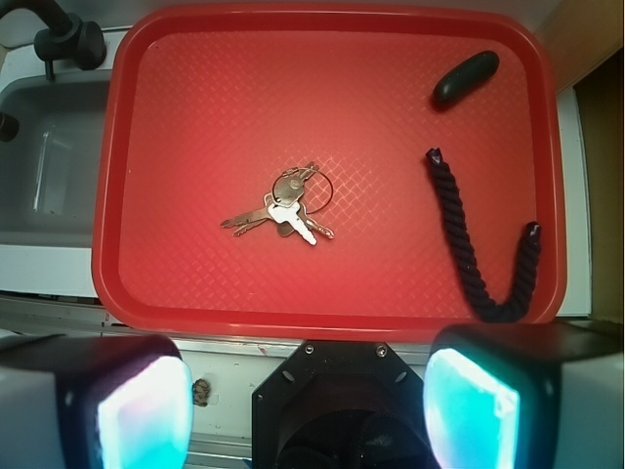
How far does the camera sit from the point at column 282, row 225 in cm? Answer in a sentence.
The camera is 31.4cm from the point at column 282, row 225.
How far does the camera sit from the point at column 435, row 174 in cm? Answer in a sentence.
The camera is 30.8cm from the point at column 435, row 174.
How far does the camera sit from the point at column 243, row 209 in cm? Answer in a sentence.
The camera is 31.7cm from the point at column 243, row 209.
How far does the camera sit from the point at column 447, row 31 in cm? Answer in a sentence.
The camera is 32.3cm from the point at column 447, row 31.
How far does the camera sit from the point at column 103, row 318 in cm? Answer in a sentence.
The camera is 35.4cm from the point at column 103, row 318.
